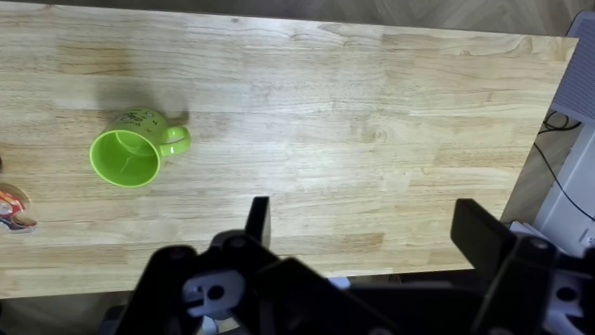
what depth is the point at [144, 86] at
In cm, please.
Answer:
49.9
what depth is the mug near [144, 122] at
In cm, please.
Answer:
46.5
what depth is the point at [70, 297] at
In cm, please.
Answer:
162.1
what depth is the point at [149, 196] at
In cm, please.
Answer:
58.8
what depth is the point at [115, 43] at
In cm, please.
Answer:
46.6
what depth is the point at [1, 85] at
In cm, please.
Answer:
47.1
